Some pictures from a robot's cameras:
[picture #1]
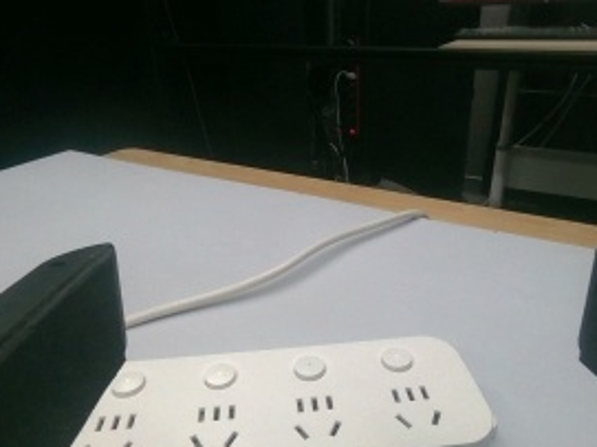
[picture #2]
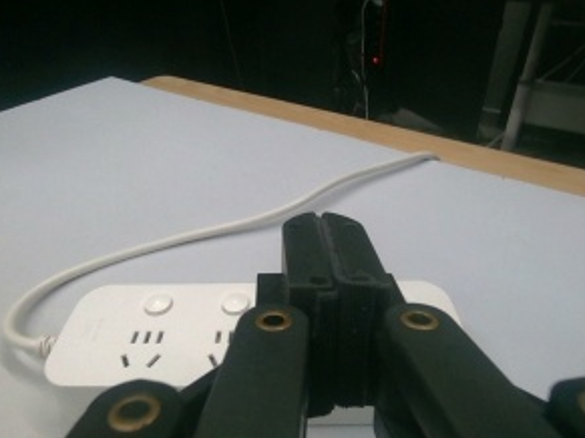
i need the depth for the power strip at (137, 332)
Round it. about 0.22 m
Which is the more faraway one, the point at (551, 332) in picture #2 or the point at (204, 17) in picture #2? the point at (204, 17) in picture #2
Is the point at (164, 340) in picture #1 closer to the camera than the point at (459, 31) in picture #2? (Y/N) Y
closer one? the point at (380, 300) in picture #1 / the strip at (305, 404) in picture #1 the strip at (305, 404) in picture #1
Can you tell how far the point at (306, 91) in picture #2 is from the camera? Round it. about 1.75 m
